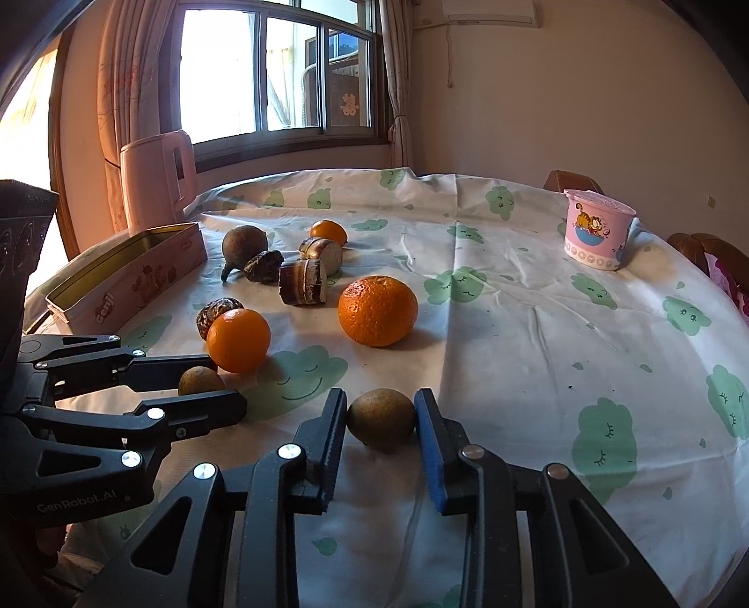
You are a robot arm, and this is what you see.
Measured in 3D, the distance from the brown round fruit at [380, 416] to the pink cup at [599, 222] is 32.7 centimeters.
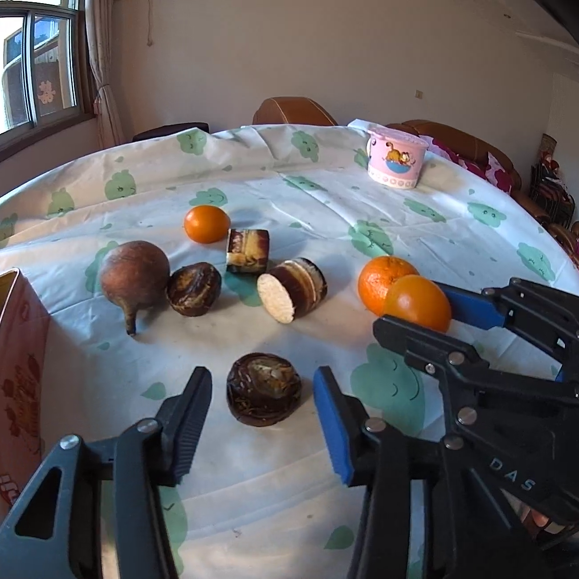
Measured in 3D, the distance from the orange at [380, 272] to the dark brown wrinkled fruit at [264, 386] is 10.1 centimeters.
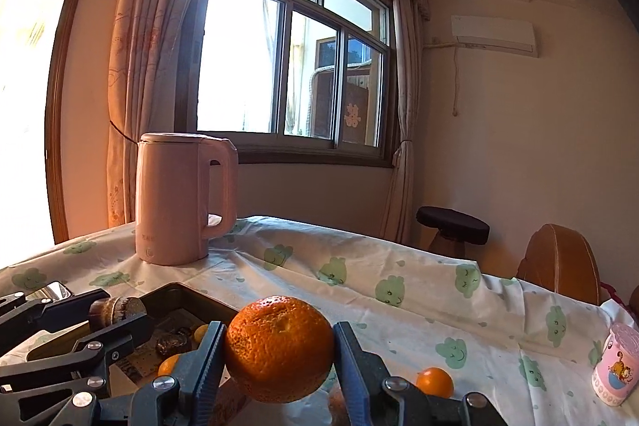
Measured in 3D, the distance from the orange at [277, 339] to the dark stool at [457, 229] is 201.5 centimeters.
